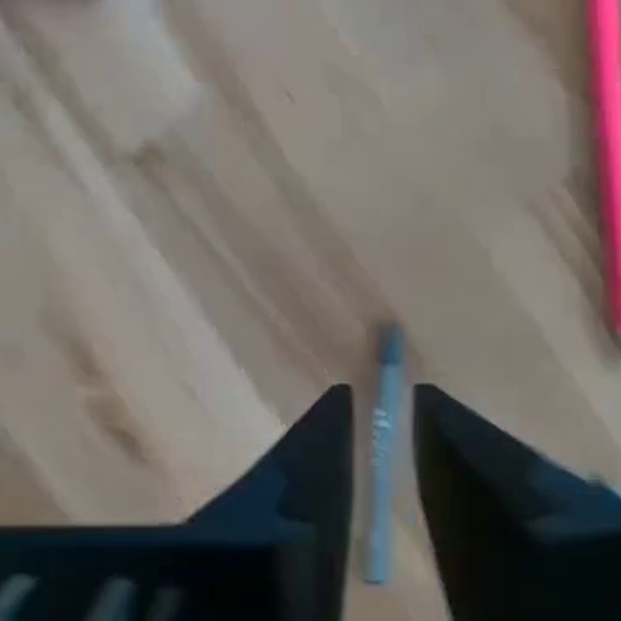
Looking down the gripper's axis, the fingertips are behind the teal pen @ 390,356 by 6.4 centimetres.
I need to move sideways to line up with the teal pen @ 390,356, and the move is 0.7 centimetres right.
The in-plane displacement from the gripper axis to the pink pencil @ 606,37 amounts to 6.4 centimetres right and 7.3 centimetres up.
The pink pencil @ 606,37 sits 12.3 centimetres from the gripper's fingertips.
